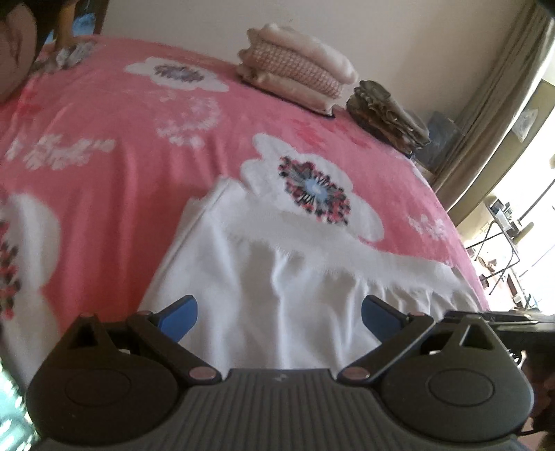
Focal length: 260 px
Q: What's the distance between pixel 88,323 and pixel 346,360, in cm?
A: 20.5
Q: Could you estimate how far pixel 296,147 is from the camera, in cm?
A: 45.9
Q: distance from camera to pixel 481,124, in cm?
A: 122.0
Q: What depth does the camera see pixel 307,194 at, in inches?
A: 14.7
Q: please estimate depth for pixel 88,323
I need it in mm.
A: 76
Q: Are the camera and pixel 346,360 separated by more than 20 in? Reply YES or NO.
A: NO
